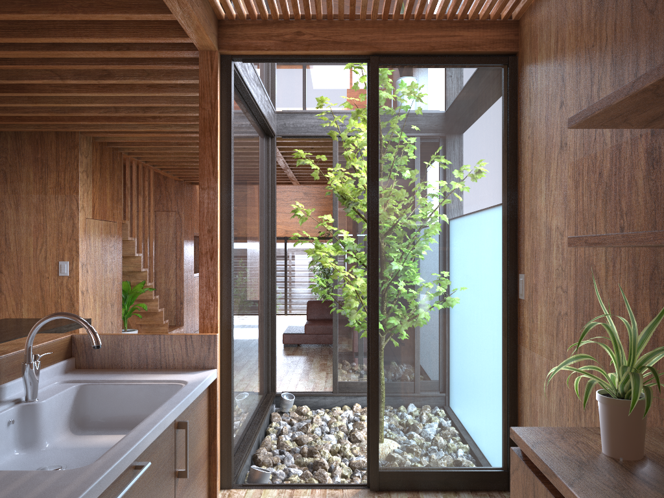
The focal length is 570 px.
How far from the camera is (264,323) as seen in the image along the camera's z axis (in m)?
4.89

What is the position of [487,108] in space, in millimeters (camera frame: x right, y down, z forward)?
(768, -753, 3013)

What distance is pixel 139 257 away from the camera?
21.7 ft

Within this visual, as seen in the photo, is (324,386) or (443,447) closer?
(443,447)

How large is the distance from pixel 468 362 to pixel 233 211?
1.48m

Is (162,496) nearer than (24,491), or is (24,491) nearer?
(24,491)

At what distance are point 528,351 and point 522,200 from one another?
0.75 metres

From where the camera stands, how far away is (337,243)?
4.27m

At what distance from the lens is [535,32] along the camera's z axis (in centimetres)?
273

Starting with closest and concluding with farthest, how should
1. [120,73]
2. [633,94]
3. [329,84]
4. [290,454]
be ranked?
[633,94] → [120,73] → [290,454] → [329,84]

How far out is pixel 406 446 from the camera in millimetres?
3012

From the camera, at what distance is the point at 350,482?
11.6 feet

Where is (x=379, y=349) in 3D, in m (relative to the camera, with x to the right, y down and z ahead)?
(0.20, 0.51, 3.01)

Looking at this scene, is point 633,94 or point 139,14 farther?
point 139,14

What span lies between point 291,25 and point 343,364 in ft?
9.98

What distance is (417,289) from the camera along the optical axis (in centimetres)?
301

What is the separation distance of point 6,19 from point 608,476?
2896 mm

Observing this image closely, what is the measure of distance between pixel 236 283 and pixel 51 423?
5.92 ft

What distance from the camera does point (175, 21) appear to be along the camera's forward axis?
280 cm

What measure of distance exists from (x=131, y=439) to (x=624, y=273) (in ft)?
5.08

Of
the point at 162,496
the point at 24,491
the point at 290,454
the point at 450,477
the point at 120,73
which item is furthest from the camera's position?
the point at 290,454

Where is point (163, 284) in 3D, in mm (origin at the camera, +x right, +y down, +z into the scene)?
(-2596, 477, 8400)

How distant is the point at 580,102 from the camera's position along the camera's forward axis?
2.22 metres
